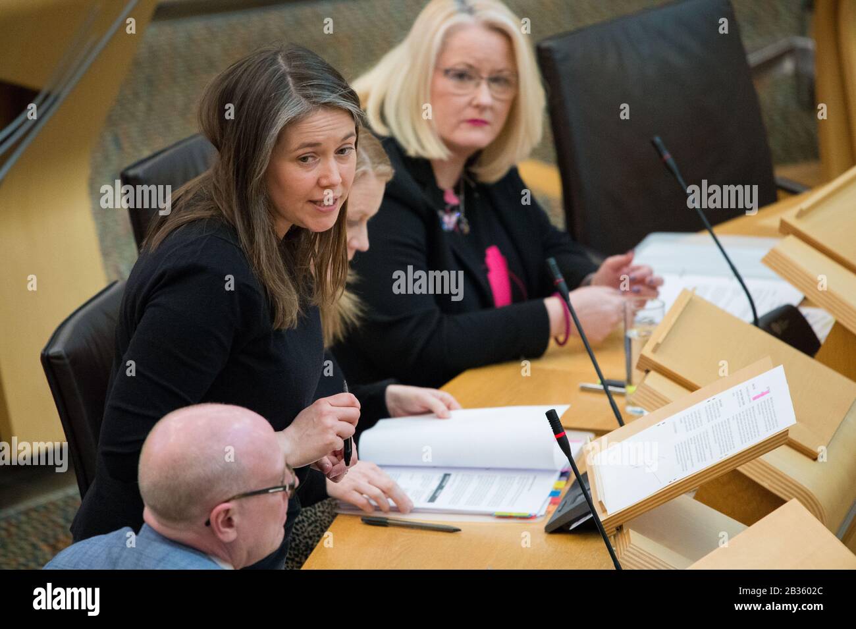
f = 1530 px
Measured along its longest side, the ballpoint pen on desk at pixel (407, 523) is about 0.14 metres.
